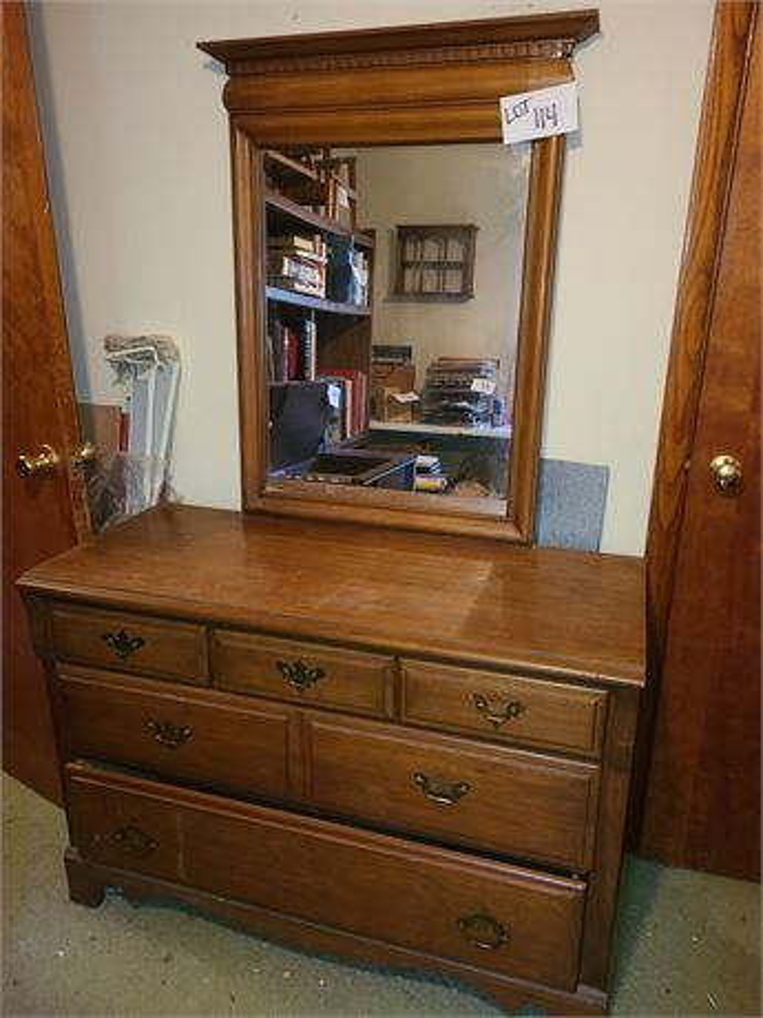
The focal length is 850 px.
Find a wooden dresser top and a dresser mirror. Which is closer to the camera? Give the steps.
Wooden dresser top: pixel (366, 589), depth ≈ 163.9 cm
Dresser mirror: pixel (394, 268), depth ≈ 182.9 cm
Compare the depths: 163.9 < 182.9
Answer: wooden dresser top
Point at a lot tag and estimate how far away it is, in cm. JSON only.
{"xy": [540, 113], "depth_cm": 164.3}
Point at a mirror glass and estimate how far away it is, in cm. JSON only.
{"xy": [394, 321], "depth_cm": 185.7}
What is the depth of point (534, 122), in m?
1.651
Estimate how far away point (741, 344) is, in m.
1.680
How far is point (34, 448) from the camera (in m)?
1.963
